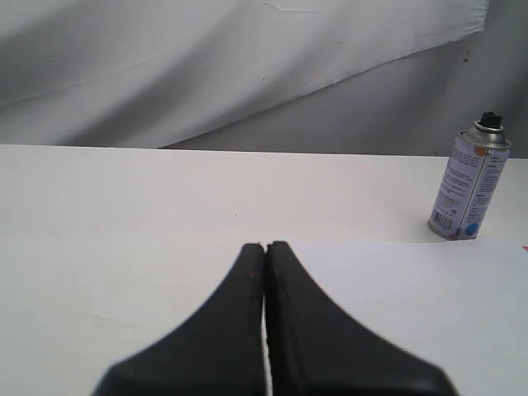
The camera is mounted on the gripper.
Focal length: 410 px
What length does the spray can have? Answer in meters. 0.167
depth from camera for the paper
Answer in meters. 0.425
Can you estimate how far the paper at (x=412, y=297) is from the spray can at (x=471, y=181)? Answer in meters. 0.167
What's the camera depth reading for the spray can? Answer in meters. 0.491
